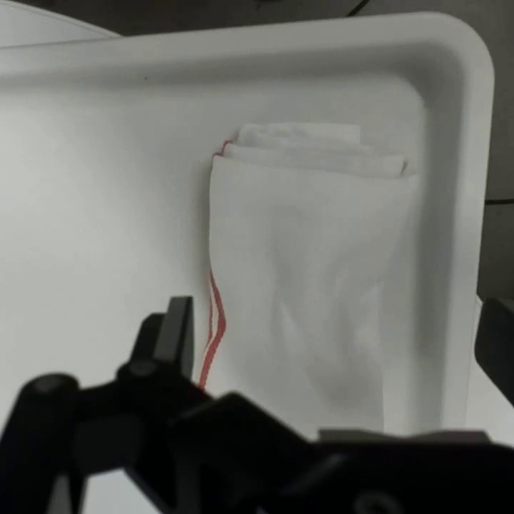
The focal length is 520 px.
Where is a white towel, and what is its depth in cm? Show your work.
Pixel: (305, 223)
Edges: (210, 264), (381, 288)
Size in pixels = √((381 - 210)² + (288 - 264)²) = 173 px
Real size ≈ 9.1 cm
Distance = focal length × real size / size in pixels = 520 × 9.1 / 173 = 27.4 cm
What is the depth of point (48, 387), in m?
0.103
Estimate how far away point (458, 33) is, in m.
0.232
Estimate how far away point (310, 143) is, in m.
0.260
